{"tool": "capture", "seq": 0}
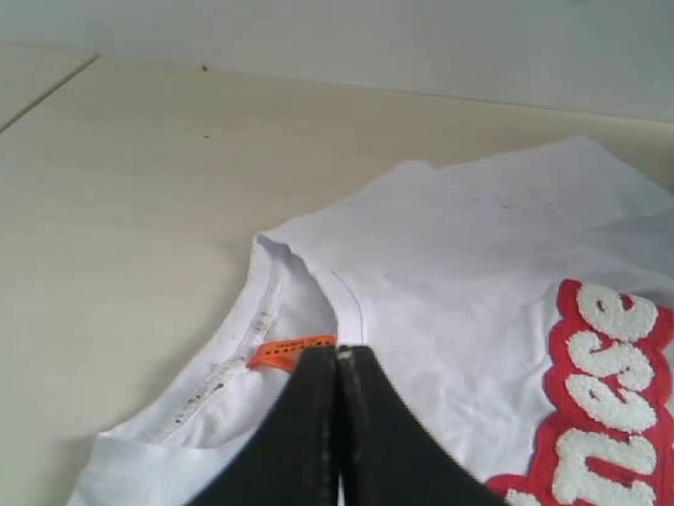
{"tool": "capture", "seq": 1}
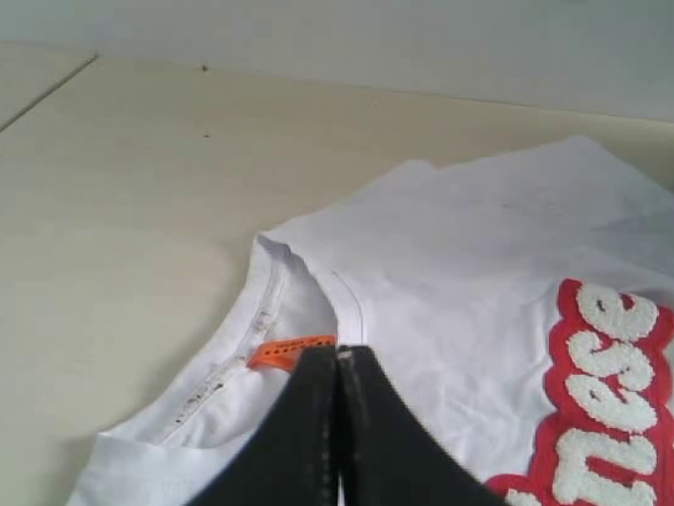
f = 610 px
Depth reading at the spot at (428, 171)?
I'd say 53 cm.
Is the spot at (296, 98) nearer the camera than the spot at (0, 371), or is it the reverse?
The spot at (0, 371), by the look of it.
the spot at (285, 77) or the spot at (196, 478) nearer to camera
The spot at (196, 478) is the nearer one.
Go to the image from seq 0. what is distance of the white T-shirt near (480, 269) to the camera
Depth: 42 cm.
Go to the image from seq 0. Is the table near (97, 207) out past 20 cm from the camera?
yes
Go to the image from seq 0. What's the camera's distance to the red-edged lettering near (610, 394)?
Close to 34 cm.
